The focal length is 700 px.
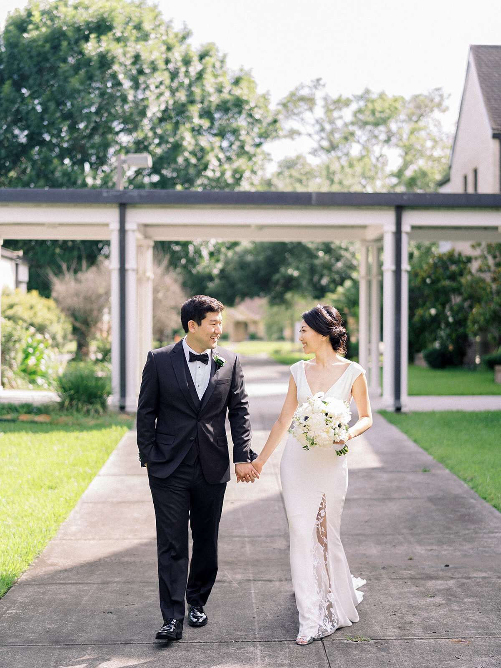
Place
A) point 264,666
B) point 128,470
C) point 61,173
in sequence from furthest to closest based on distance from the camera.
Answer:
1. point 61,173
2. point 128,470
3. point 264,666

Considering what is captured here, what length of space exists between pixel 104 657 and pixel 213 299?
6.75 ft

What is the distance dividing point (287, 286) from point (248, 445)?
2736 centimetres

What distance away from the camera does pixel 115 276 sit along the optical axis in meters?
12.2

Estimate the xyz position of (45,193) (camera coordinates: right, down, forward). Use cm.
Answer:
(-346, -237, 1184)

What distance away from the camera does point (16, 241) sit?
94.9 ft

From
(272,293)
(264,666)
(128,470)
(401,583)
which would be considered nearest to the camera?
(264,666)

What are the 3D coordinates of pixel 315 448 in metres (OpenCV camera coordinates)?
(0.39, 0.69, 4.20)

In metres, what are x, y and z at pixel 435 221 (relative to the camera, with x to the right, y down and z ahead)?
(3.28, -2.00, 12.42)

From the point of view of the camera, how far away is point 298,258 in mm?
29859

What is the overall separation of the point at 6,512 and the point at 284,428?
133 inches

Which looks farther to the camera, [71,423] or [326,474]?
[71,423]

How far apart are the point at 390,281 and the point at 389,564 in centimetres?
767

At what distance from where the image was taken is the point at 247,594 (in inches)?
186

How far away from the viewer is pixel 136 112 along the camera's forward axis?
28000mm

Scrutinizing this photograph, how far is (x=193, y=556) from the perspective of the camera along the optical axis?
4293 millimetres

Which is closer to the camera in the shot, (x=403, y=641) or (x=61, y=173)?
(x=403, y=641)

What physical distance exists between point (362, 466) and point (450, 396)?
754 centimetres

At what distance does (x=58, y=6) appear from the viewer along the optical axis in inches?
1123

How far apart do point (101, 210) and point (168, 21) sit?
74.4 feet

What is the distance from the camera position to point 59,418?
11.6m

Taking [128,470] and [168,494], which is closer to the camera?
[168,494]

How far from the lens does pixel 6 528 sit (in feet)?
19.6
